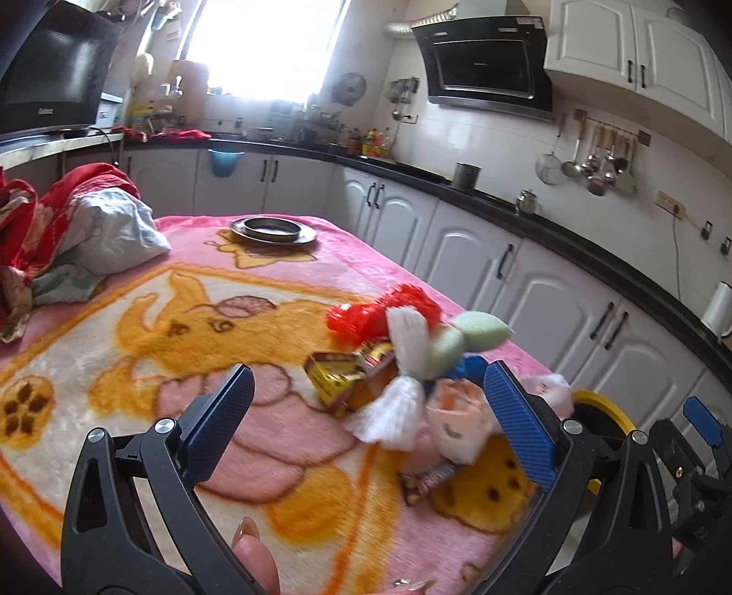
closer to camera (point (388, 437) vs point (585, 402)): Point (388, 437).
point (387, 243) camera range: 4.4ft.
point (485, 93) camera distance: 4.0ft.
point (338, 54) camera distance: 5.3ft.
